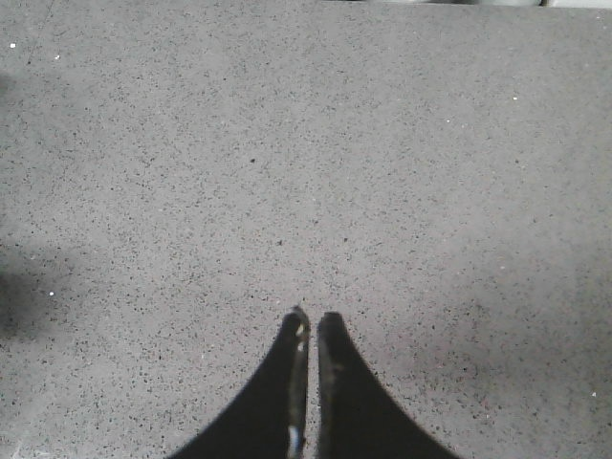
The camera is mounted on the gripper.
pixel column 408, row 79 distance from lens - 494 millimetres.
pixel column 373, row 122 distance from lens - 476 millimetres.
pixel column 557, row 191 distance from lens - 435 millimetres.
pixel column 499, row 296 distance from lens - 400 millimetres.
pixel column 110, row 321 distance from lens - 408 millimetres.
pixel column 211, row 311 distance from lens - 407 millimetres.
